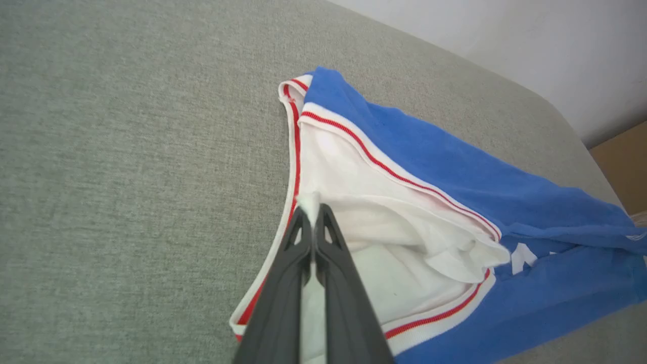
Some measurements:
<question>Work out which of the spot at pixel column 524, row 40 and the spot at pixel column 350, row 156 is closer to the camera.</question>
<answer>spot at pixel column 350, row 156</answer>
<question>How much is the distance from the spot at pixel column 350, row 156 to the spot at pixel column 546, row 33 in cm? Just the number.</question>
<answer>68.0</answer>
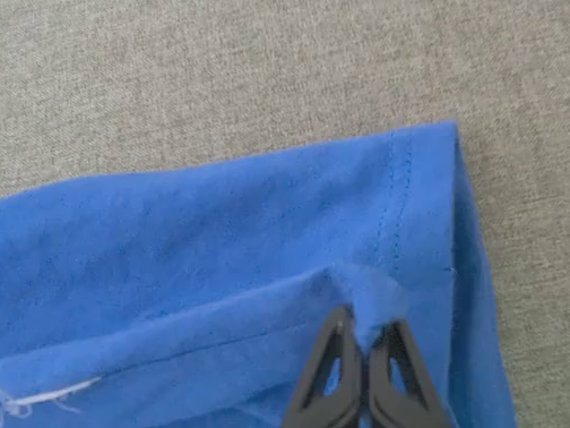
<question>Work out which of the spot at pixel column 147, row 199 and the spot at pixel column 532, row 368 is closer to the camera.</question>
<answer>spot at pixel column 532, row 368</answer>
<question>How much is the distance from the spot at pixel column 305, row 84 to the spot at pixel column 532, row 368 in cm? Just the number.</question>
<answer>10.6</answer>
